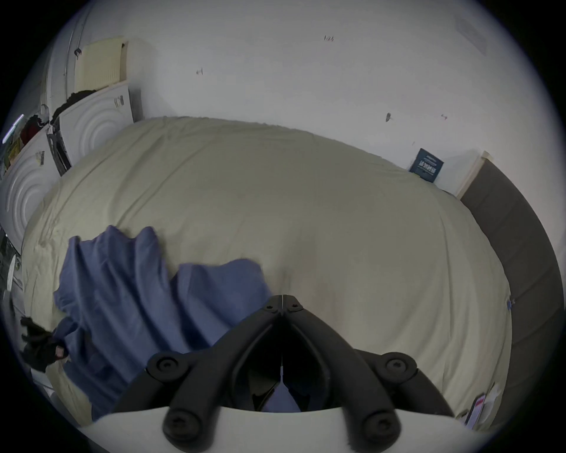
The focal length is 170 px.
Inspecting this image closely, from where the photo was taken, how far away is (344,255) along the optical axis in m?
0.233

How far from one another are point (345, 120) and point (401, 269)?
0.685 meters

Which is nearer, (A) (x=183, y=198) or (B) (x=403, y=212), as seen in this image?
(A) (x=183, y=198)

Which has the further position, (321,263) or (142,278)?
(321,263)

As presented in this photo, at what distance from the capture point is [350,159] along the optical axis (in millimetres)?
495

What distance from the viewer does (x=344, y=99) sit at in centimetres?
55.9

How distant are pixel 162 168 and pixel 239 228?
0.279m

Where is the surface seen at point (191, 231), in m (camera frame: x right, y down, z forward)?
(-0.135, 0.007, 0.221)

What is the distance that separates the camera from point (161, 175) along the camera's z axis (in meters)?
0.300

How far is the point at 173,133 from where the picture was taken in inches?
18.93

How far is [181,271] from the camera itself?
6.91 inches

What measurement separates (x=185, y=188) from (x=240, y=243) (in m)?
0.173

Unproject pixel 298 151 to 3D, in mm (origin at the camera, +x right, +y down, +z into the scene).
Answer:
(46, -221, 459)

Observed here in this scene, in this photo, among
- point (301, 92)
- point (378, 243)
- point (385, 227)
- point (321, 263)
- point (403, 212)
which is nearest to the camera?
point (321, 263)

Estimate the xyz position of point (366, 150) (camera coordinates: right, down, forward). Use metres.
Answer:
(0.401, -0.366, 0.688)

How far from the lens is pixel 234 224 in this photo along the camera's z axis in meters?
0.242

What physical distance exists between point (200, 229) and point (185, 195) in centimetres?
9.3

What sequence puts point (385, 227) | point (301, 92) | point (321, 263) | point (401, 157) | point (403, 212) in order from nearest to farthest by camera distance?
point (321, 263) → point (385, 227) → point (403, 212) → point (301, 92) → point (401, 157)

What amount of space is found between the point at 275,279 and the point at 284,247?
0.050m

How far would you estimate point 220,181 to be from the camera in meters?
0.307

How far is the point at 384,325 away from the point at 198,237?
281 mm

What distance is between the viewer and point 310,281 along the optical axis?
0.200 meters

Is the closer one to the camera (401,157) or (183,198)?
(183,198)
